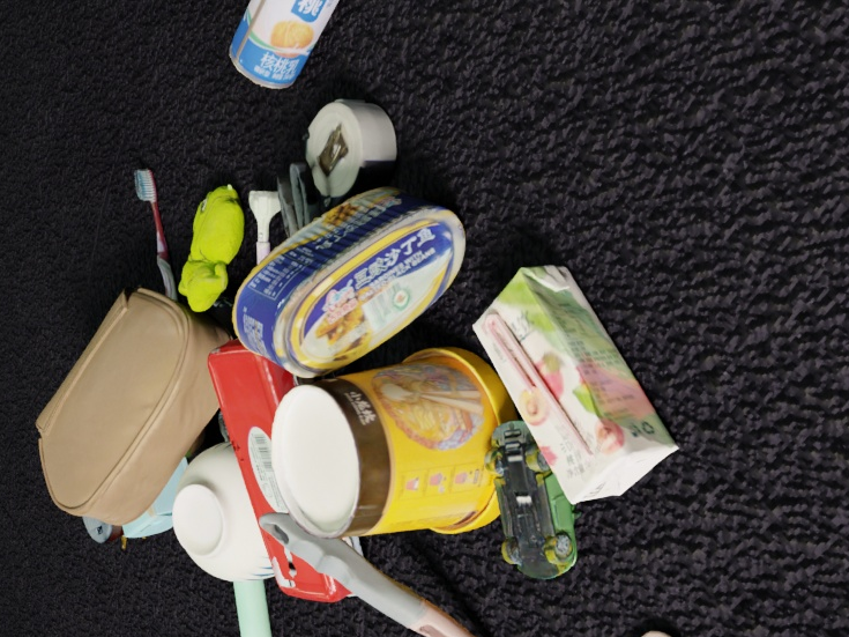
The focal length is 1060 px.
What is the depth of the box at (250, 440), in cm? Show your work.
Opposite edges: (238, 342), (304, 600)
Actual size ≈ 19.3 cm
Size in pixels = √((304 - 238)² + (600 - 342)²) = 266 px
Distance from the camera = focal length · actual size / size in pixels = 1060 · 19.3 / 266 = 76.9 cm
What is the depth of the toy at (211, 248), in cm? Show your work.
Opposite edges: (229, 184), (198, 312)
Actual size ≈ 10.7 cm
Size in pixels = √((229 - 198)² + (312 - 184)²) = 132 px
Distance from the camera = focal length · actual size / size in pixels = 1060 · 10.7 / 132 = 85.9 cm
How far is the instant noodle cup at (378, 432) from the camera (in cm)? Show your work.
Opposite edges: (274, 418), (517, 418)
Actual size ≈ 14.9 cm
Size in pixels = 517 - 274 = 243 px
Distance from the camera = focal length · actual size / size in pixels = 1060 · 14.9 / 243 = 65.0 cm
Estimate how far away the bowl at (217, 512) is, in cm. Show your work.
Opposite edges: (206, 449), (251, 580)
Actual size ≈ 11.1 cm
Size in pixels = √((251 - 206)² + (580 - 449)²) = 139 px
Distance from the camera = focal length · actual size / size in pixels = 1060 · 11.1 / 139 = 84.6 cm
